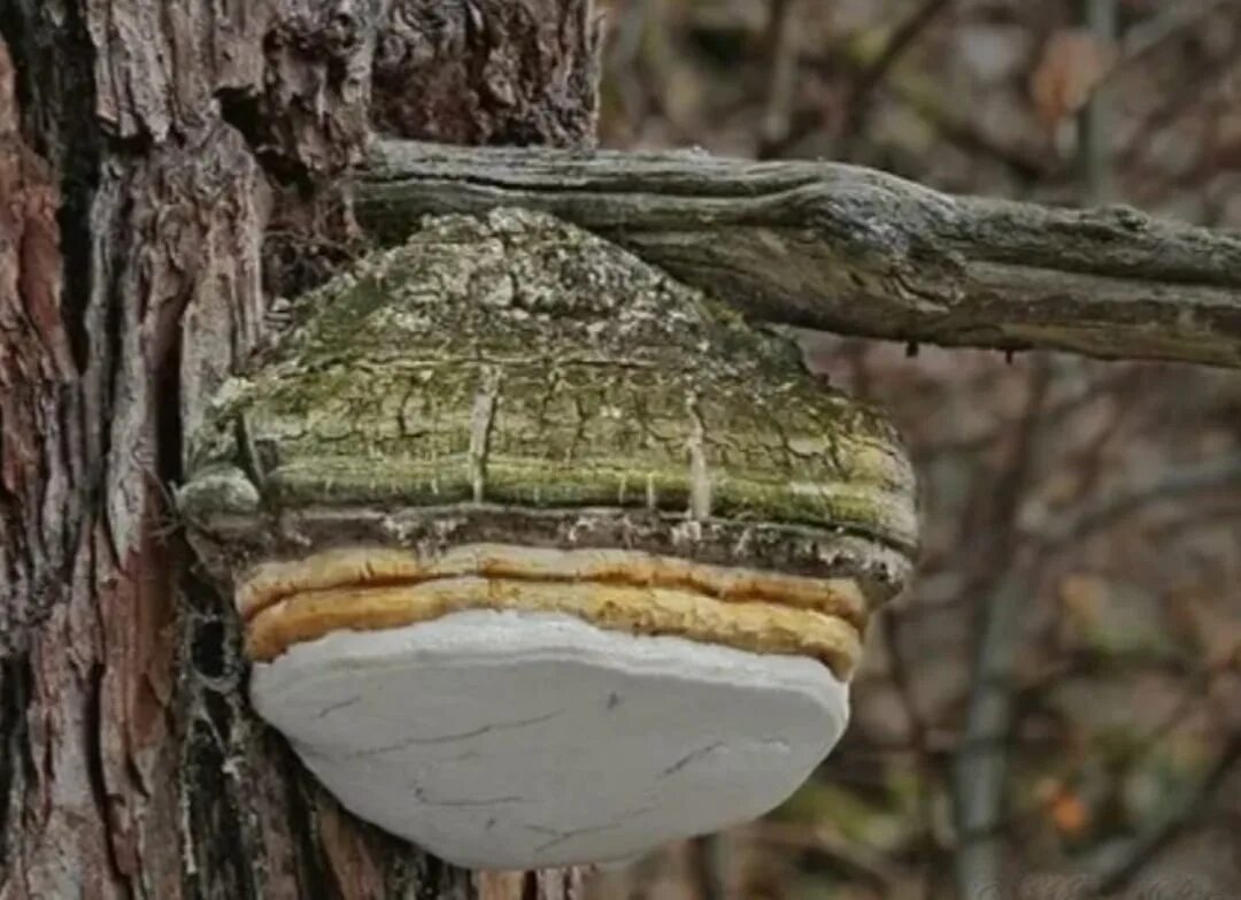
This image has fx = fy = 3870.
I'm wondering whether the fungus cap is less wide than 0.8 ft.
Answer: Yes.
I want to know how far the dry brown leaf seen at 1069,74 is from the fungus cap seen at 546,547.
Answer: About 3.6 ft.
